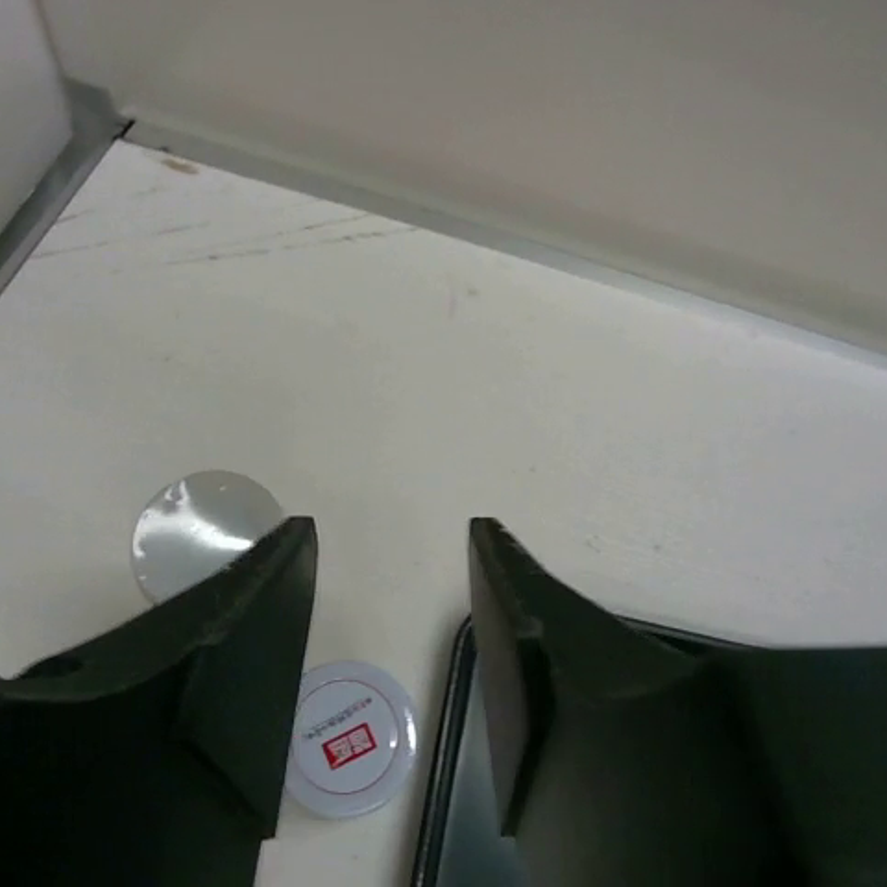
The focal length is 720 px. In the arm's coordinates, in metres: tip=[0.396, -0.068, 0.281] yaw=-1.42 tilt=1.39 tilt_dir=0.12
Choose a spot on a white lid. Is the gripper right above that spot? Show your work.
White lid: pixel (355, 734)
Spot straight below the gripper: (345, 693)
Offset right in the image ≈ 0.005 m
Offset up in the image ≈ -0.016 m
Image right, in the arm's axes = (cos(yaw), sin(yaw)) = (cos(-1.42), sin(-1.42)) = (0.150, -0.989)
Image up, in the arm's axes = (-sin(yaw), cos(yaw)) = (0.989, 0.150)
Move = offset right · image right + offset up · image up = 0.005 · (0.150, -0.989) + (-0.016) · (0.989, 0.150) = (-0.015, -0.007) m
New position = tip + move = (0.396, -0.068) + (-0.015, -0.007) = (0.381, -0.075) m
Distance to move = √((-0.015)² + (-0.007)²) = 0.017 m
Lined up (within 0.02 m)? 0.017 < 0.02, so yes
